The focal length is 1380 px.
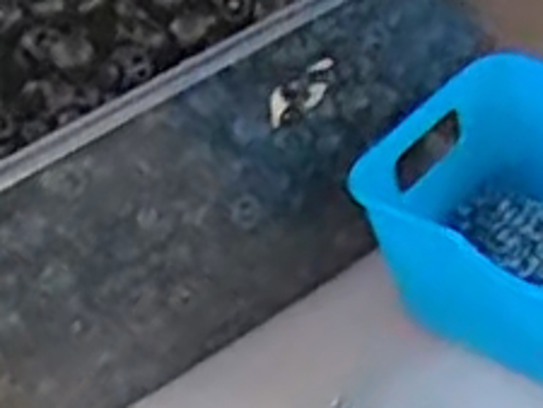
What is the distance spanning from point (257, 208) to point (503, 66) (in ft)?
0.37

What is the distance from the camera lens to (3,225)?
1.483ft

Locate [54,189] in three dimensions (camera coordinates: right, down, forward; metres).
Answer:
(-0.070, -0.005, 0.461)

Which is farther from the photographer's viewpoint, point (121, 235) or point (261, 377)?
point (261, 377)

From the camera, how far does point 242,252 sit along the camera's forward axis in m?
0.51

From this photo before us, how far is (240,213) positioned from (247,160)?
0.02 m

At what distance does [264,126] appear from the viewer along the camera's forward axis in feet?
1.57

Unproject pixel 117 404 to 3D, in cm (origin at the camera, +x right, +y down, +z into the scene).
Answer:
(-5.3, 6.9, 49.1)

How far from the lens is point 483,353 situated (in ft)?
1.66

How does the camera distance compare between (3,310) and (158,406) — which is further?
(158,406)

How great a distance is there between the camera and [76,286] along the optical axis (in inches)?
17.87

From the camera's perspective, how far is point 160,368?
50.0 cm

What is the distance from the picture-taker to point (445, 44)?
1.900ft

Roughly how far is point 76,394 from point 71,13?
132 mm

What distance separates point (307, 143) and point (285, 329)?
78mm

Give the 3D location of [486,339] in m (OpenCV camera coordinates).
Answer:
(0.078, 0.049, 0.502)

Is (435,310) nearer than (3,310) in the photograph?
No

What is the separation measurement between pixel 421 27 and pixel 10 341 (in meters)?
0.23

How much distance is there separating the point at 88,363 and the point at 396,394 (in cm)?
10.9

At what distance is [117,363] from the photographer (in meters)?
0.48

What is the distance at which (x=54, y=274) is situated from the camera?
0.45m
